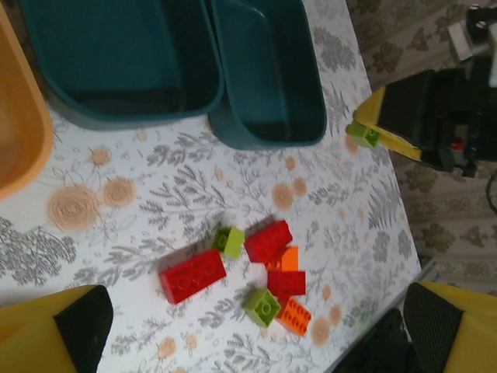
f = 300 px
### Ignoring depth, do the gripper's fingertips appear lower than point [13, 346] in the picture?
No.

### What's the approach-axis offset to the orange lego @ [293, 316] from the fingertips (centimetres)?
About 20.4 centimeters.

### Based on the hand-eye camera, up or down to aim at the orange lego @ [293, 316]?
Camera frame says down.

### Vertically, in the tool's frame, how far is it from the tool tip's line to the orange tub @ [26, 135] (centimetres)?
0.4 centimeters up relative to the gripper axis.

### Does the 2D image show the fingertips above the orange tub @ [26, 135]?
No.

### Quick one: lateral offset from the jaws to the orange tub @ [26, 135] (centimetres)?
18.2 centimeters to the left.

